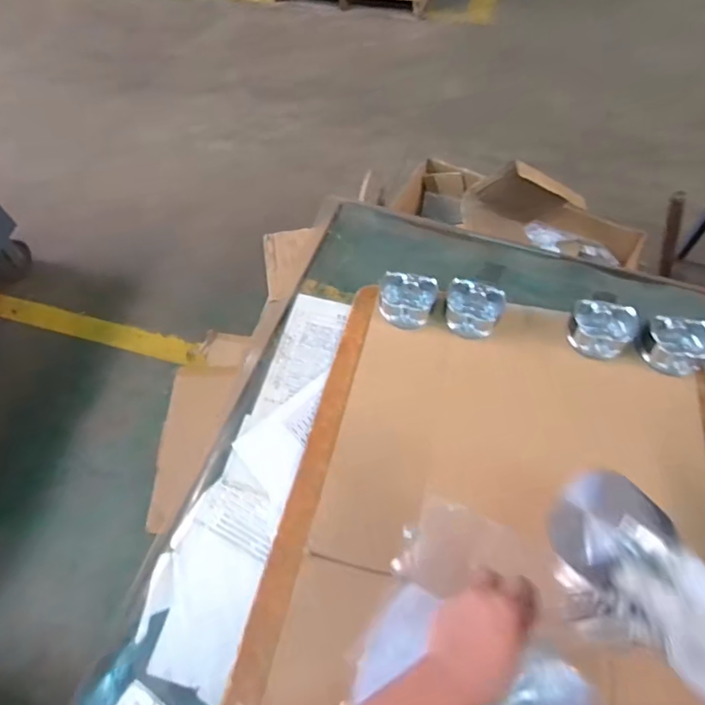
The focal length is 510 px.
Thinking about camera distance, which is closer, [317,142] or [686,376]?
[686,376]

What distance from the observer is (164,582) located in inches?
23.46

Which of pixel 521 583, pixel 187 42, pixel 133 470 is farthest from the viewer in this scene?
pixel 187 42

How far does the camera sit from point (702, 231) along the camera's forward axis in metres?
1.393

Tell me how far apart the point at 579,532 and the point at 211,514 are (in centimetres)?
41.1

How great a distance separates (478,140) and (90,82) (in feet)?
5.633

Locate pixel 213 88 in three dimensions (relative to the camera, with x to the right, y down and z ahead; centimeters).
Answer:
(-60.6, -114.7, 214.1)

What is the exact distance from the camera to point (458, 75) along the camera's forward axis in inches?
75.65

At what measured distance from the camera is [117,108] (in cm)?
210.2

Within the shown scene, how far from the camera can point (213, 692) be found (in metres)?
0.547

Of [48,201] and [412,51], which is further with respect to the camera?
[412,51]

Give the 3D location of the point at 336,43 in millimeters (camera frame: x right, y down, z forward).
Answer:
(-74, -1422, 2246)

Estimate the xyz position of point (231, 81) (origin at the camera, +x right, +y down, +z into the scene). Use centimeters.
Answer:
(-53.2, -118.7, 215.6)

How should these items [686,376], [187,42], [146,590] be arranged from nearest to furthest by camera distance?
[146,590] → [686,376] → [187,42]

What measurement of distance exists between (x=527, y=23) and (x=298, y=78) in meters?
0.954

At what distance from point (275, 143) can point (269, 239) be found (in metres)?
0.486

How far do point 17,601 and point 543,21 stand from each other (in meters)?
2.503

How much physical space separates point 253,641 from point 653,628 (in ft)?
1.255

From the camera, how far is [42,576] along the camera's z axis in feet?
4.460

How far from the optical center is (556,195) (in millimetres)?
1093

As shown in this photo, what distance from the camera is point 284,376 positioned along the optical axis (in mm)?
720

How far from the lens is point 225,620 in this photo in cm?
57.8

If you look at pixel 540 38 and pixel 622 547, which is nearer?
pixel 622 547
